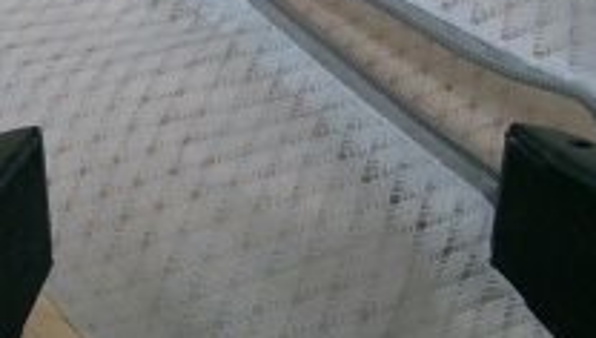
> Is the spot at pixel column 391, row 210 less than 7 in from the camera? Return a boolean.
true
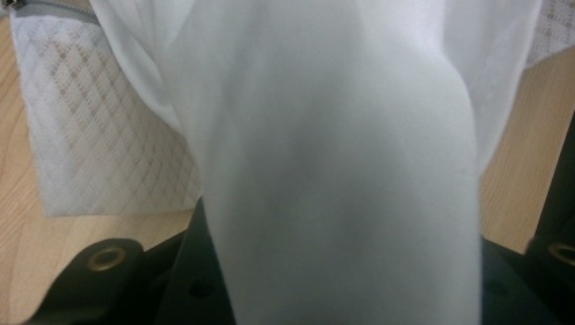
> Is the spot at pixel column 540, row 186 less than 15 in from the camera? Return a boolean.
true
